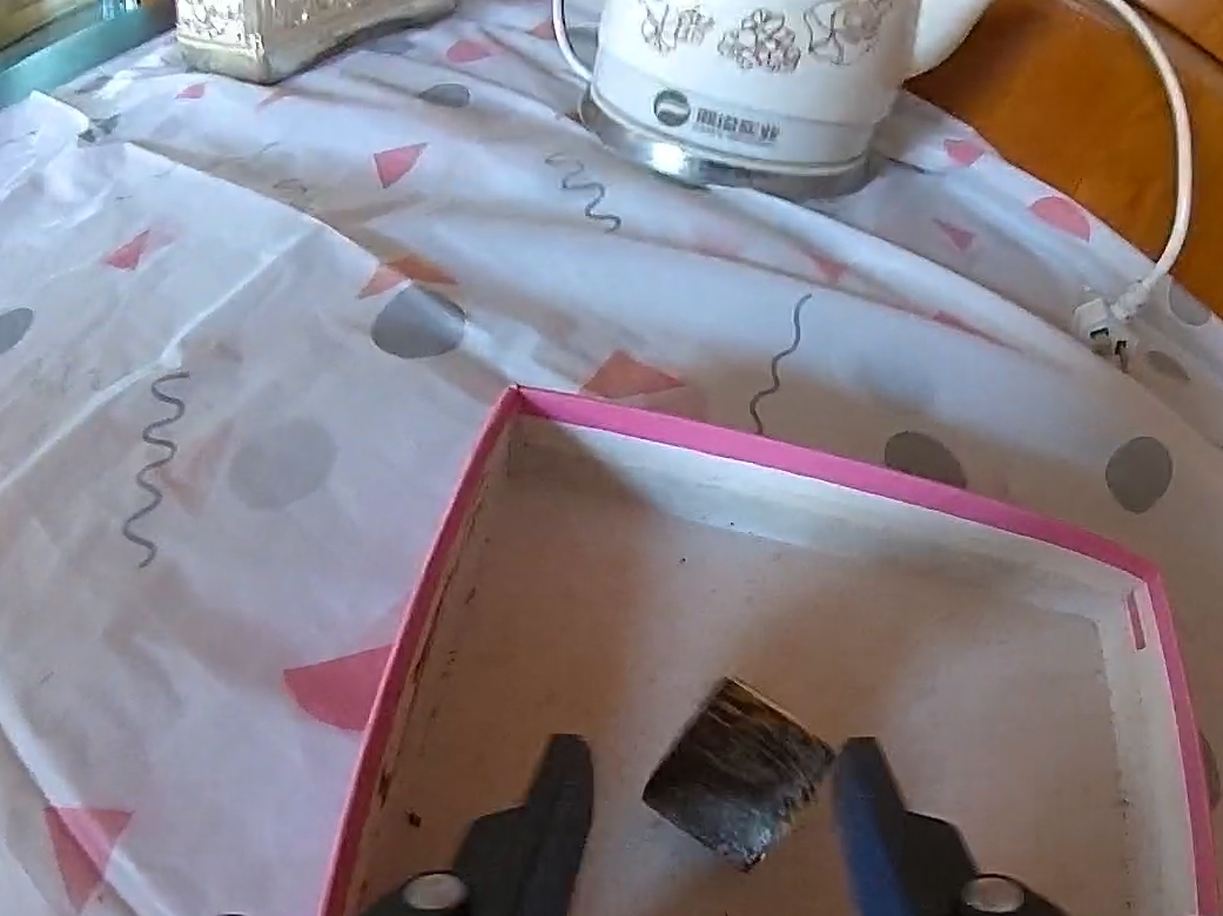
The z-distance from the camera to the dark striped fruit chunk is 0.12 m.
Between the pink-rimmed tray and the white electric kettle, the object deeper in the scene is the white electric kettle.
